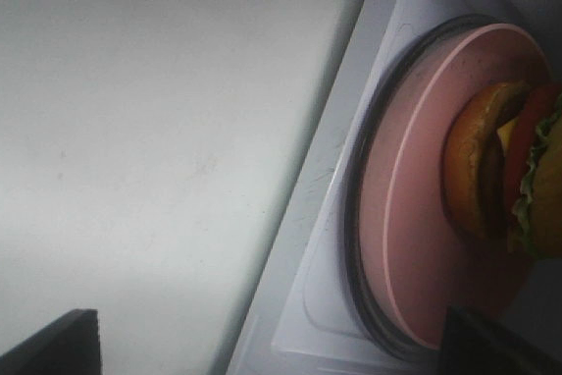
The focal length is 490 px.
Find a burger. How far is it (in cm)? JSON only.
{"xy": [513, 159], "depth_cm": 27.7}
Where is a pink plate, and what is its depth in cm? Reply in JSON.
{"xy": [424, 267], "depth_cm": 32.7}
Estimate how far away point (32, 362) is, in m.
0.089
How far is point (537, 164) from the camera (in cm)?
26.9
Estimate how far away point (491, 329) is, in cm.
10.4
